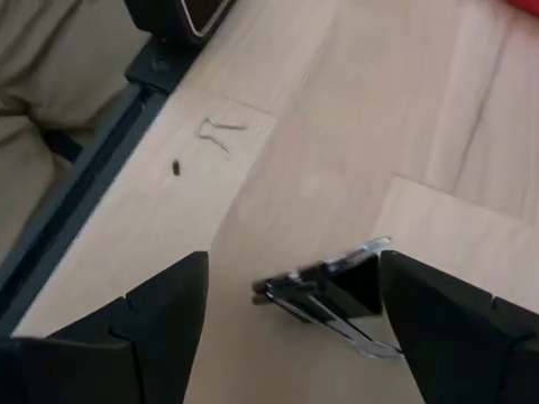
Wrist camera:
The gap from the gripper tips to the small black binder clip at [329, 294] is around 0.014 meters.
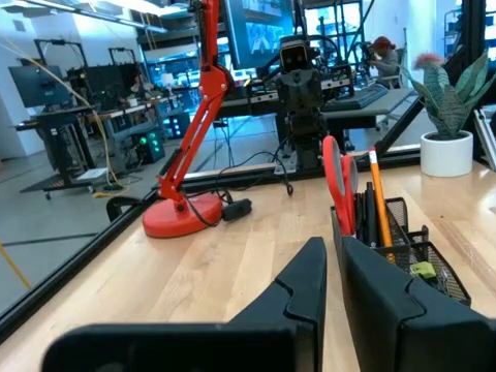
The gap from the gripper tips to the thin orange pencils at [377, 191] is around 0.220 meters.
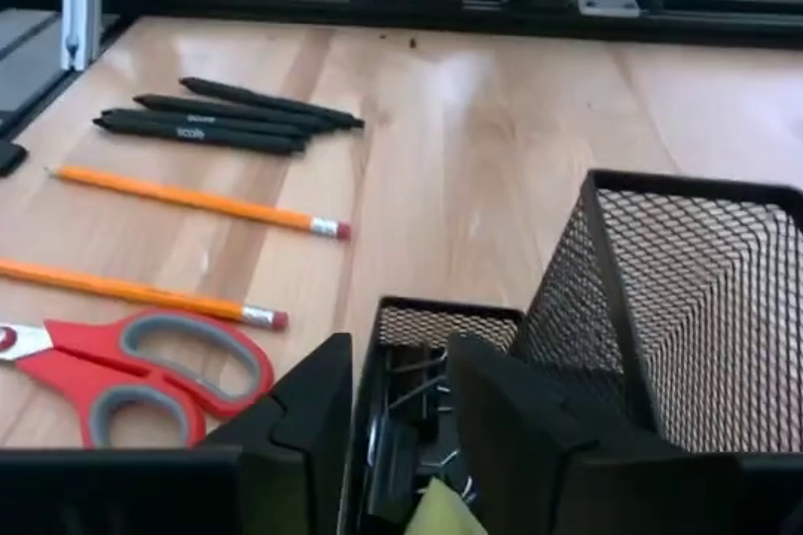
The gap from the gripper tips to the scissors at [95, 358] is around 0.141 meters.
